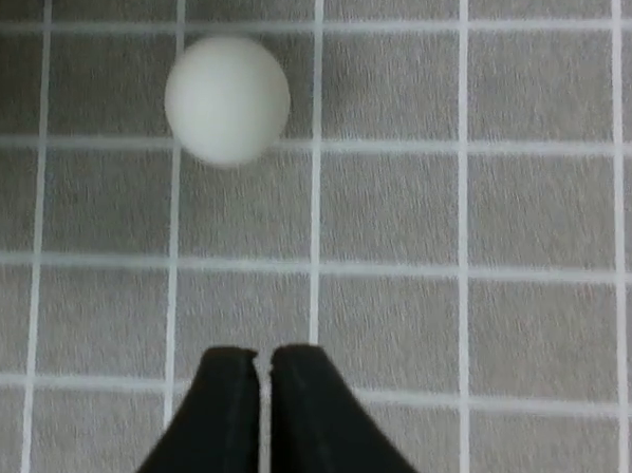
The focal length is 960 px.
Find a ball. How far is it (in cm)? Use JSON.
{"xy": [229, 98], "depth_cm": 29.5}
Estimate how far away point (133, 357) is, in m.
0.327
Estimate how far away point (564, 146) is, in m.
0.315
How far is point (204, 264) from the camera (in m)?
0.327
